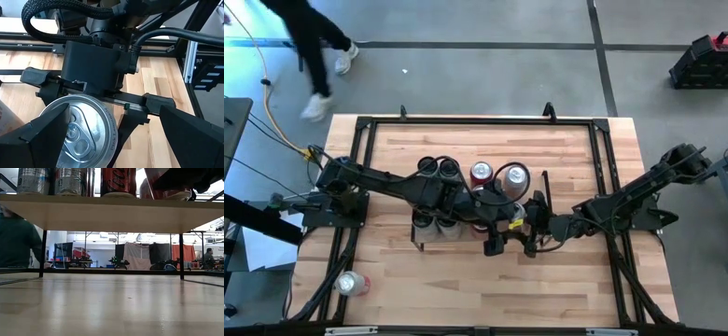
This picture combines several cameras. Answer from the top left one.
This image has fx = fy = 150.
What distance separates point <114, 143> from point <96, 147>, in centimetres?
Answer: 1.5 cm
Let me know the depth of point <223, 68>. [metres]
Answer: 0.584 m
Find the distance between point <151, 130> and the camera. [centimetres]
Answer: 38.2 cm
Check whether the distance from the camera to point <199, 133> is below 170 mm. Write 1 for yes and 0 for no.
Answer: 1
